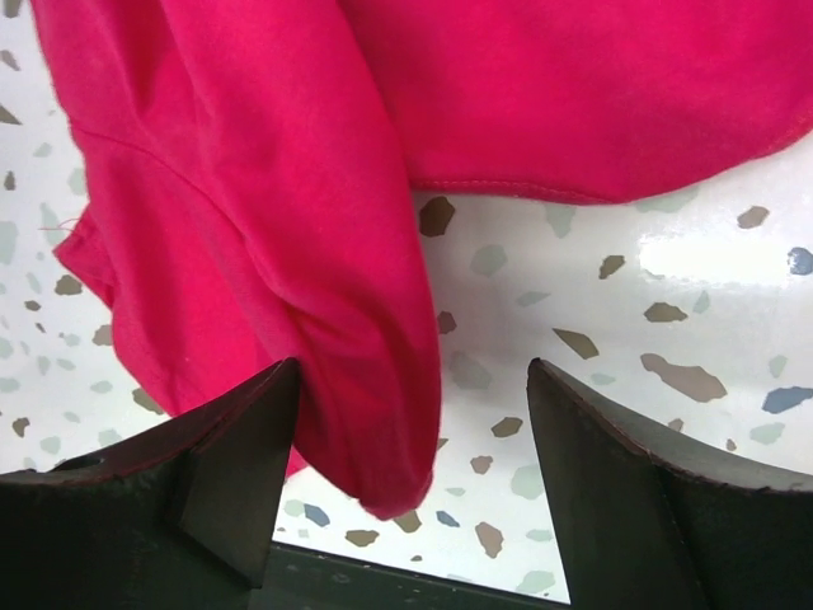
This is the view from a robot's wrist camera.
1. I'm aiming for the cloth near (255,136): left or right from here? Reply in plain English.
Easy: left.
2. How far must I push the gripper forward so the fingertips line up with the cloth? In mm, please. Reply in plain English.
50 mm or so.
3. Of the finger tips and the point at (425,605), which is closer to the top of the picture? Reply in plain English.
The finger tips are closer to the top edge than the point at (425,605).
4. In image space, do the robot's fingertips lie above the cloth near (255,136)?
No.
